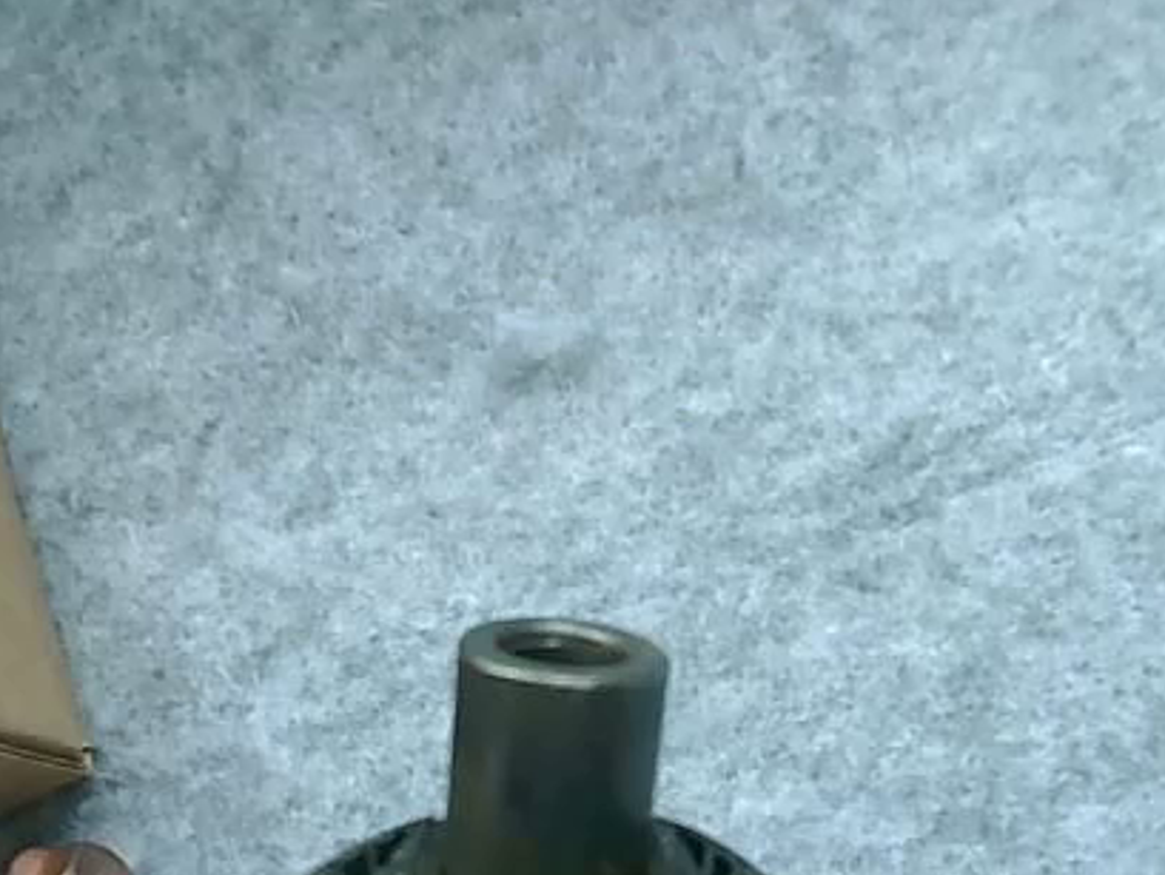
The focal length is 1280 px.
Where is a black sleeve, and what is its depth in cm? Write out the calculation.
Pixel: (559, 810)
Endpoints: (446, 828), (650, 845)
Size in the image = sqrt((650 - 446)**2 + (845 - 828)**2) = 205 px
Physical size ~ 1.7 cm
Depth = focal length * physical size / size in the image = 1280 * 1.7 / 205 = 10.6 cm
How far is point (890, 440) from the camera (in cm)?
17.6
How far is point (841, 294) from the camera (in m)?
0.183
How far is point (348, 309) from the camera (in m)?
0.198
